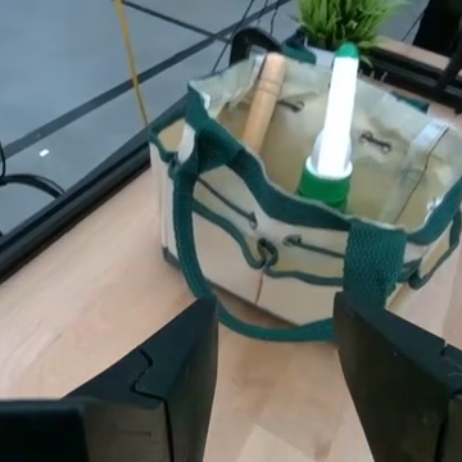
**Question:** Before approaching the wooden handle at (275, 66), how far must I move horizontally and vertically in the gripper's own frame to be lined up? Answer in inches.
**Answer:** Shift 0.7 in to the right and 2.7 in up.

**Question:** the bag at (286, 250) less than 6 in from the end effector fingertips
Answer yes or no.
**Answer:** yes

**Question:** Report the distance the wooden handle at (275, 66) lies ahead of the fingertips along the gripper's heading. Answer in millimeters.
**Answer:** Around 227 mm forward.

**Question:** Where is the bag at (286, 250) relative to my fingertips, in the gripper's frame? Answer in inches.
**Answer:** In gripper coordinates, the offset from the fingertips to the bag at (286, 250) is 0.7 in to the right, 1.1 in down and 4.2 in forward.

